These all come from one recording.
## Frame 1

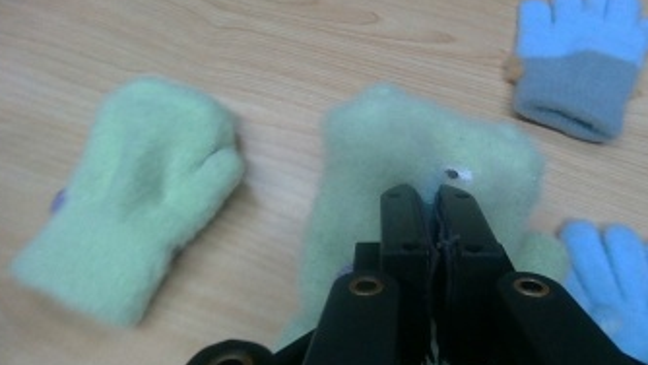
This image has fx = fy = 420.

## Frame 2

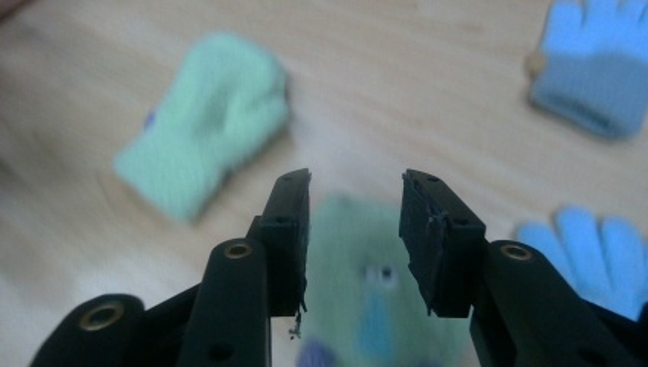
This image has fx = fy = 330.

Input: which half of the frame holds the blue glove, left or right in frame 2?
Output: right
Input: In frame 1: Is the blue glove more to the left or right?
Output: right
